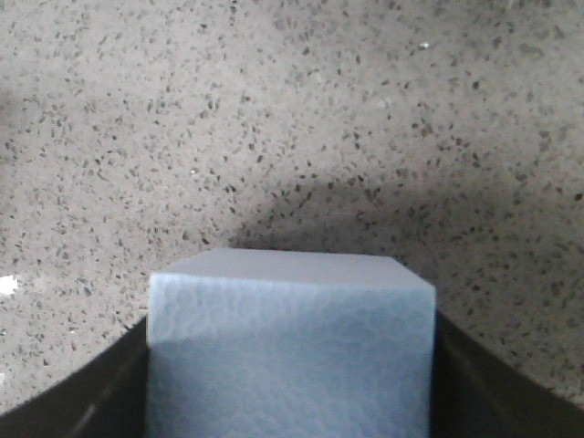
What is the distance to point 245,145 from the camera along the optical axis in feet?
0.51

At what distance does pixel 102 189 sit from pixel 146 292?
0.135ft

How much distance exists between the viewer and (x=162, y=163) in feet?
0.53

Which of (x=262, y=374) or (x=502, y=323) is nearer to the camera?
(x=262, y=374)

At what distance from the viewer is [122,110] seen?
0.535 ft

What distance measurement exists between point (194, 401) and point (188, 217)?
0.08 m

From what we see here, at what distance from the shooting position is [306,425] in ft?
0.30

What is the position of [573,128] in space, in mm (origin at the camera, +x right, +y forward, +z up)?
(86, 137, 24)

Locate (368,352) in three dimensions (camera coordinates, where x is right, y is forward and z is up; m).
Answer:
(0.016, 0.091, -0.029)

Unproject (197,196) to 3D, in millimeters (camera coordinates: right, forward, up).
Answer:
(-33, 160, 4)

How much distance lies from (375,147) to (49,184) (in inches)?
4.76

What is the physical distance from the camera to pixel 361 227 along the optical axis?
15.0 cm

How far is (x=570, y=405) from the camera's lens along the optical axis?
69mm

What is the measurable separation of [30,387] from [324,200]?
0.14 meters

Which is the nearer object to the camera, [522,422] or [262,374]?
[522,422]

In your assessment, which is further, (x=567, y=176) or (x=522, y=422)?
(x=567, y=176)

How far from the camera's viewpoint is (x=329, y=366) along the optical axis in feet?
0.30

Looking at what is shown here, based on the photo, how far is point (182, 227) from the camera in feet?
0.53

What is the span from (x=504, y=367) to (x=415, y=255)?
0.219ft

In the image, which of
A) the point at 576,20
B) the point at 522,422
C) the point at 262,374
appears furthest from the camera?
the point at 576,20

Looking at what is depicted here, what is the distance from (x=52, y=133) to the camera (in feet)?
0.55

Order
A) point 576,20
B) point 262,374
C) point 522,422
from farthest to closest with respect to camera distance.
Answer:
point 576,20 > point 262,374 > point 522,422

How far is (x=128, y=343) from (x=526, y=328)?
0.391ft
